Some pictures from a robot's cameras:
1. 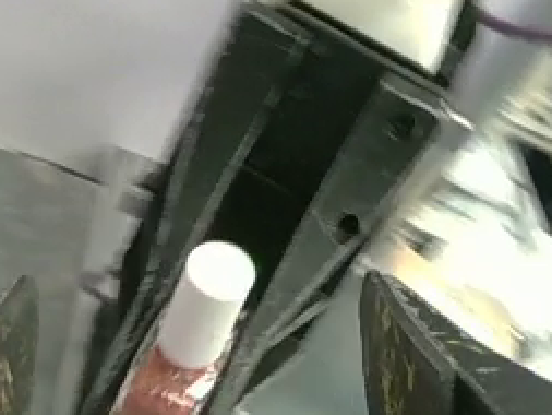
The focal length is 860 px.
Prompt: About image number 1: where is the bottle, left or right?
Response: left

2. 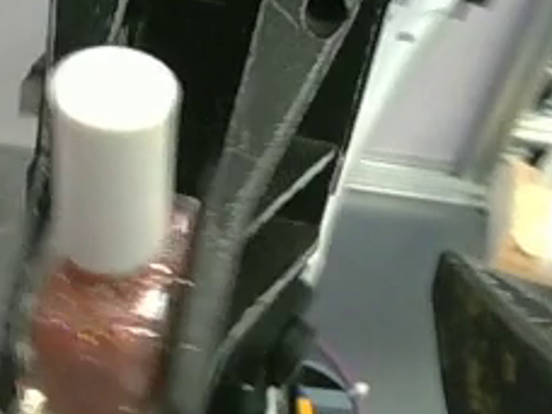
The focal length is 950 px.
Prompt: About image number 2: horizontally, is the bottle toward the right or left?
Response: left

